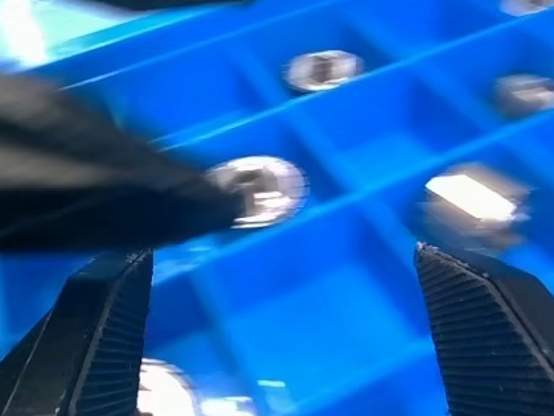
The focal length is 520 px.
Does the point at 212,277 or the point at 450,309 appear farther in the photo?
the point at 212,277

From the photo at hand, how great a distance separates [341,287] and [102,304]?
10.8 cm

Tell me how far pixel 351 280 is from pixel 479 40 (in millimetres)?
101

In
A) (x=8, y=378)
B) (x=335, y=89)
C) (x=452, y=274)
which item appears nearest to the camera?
(x=8, y=378)

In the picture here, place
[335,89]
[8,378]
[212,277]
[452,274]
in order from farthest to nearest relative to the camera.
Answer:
[335,89]
[212,277]
[452,274]
[8,378]

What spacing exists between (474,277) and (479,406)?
0.019 metres

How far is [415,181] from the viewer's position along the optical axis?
16.6 cm

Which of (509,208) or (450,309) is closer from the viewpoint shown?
(450,309)

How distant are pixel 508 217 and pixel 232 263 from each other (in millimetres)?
83

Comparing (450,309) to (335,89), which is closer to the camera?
(450,309)

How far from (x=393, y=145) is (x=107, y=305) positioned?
150 millimetres

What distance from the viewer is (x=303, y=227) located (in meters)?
0.153

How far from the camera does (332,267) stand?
0.561 ft

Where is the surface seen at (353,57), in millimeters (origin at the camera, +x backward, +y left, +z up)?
(-212, -30, 60)

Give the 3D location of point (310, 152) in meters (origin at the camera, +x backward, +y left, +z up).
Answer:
(-0.176, -0.011, 0.019)

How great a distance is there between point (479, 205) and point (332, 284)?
50mm

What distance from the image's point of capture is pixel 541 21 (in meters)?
0.204

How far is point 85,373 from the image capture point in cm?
6.3

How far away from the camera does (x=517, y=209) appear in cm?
16.2

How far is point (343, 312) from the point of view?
6.46 inches

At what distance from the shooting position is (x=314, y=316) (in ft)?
0.534

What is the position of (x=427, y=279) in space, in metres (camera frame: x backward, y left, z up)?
(-0.101, -0.028, -0.013)

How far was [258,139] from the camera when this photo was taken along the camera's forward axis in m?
0.178
